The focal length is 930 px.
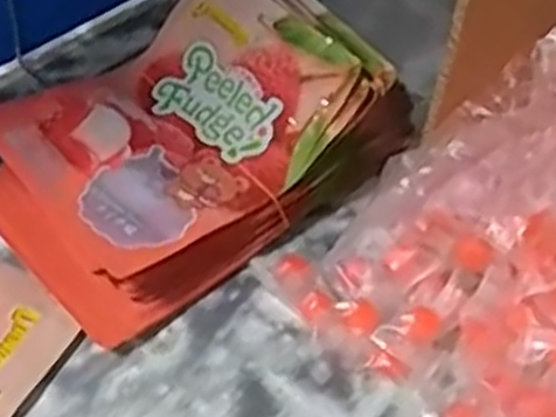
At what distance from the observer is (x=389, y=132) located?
61.1 centimetres

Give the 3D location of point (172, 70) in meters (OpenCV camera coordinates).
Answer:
(-0.073, -0.095, 0.640)

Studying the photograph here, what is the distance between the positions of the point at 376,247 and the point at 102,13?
0.303 m

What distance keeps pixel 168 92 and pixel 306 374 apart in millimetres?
219

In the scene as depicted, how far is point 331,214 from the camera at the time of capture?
0.620 meters

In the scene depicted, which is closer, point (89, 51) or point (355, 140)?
point (355, 140)

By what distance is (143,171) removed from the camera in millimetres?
576

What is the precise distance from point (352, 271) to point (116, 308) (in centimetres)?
14.3

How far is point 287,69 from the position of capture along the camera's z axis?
1.952 ft

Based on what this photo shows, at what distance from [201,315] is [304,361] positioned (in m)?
0.067

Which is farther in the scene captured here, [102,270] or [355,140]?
[355,140]

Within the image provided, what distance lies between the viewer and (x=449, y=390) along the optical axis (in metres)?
0.541

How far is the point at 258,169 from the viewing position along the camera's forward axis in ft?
1.940

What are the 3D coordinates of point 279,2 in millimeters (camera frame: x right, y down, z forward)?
(1, -135, 612)

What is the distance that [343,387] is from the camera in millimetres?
532

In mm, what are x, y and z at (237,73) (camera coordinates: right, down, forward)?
(-27, -89, 615)

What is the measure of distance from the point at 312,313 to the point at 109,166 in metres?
0.156

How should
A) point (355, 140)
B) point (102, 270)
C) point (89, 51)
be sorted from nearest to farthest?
point (102, 270)
point (355, 140)
point (89, 51)

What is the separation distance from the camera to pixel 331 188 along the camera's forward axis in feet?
1.996

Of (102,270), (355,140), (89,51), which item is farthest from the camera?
(89,51)

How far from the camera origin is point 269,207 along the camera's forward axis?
1.900 feet
